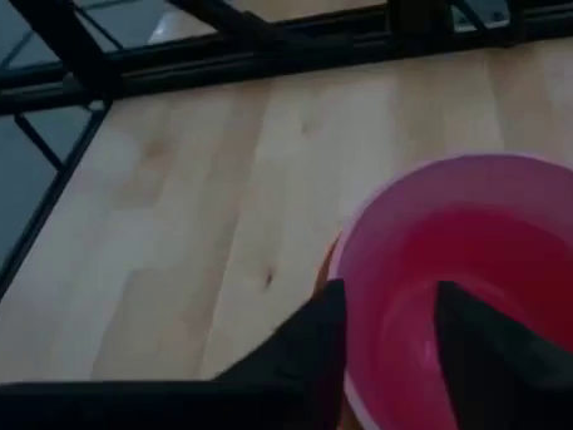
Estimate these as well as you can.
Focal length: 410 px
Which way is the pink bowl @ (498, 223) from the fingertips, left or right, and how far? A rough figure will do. 7 cm right
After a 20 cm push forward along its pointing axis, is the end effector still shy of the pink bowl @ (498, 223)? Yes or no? No
